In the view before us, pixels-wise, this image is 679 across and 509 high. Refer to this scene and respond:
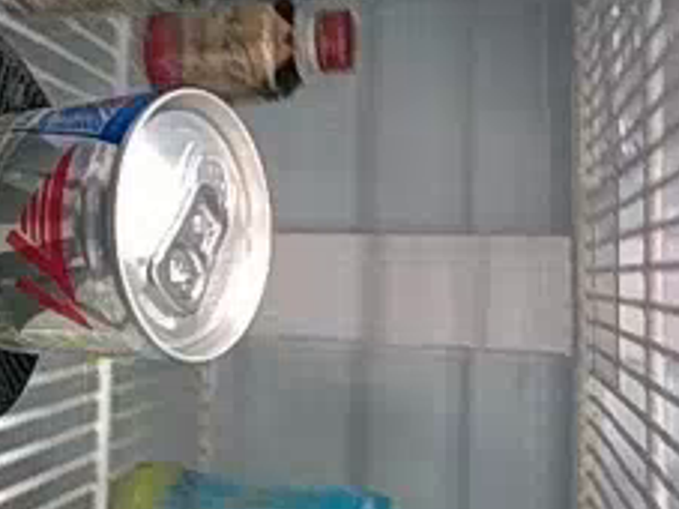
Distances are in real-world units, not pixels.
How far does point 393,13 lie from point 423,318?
24.5 cm

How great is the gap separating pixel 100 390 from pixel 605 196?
0.339 meters

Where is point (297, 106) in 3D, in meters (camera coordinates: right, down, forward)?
(-0.037, -0.126, 0.546)

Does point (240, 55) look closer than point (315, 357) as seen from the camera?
Yes

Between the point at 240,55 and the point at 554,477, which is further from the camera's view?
the point at 554,477

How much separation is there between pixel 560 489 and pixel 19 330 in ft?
1.527

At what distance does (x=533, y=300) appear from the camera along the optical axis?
48.7cm

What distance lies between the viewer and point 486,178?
0.515m

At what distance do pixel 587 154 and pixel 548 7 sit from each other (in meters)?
0.119

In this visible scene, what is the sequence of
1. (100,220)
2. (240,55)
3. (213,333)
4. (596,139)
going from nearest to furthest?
(100,220), (213,333), (240,55), (596,139)

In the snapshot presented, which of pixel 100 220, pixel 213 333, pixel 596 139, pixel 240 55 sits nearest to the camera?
pixel 100 220

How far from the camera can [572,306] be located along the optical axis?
1.581 feet

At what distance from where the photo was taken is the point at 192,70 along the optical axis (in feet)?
1.260

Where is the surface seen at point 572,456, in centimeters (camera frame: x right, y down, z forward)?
(16.4, 14.4, 49.6)

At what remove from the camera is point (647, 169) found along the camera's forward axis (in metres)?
0.313

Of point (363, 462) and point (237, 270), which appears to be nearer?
point (237, 270)

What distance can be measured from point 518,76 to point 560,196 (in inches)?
3.79

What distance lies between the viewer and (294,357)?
542 millimetres

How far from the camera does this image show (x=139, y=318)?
0.107 meters

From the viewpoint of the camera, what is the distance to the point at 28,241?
0.105 meters

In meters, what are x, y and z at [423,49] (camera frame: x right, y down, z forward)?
(0.065, -0.164, 0.524)

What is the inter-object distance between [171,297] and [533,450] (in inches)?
17.54

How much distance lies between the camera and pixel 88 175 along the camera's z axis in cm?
10.2
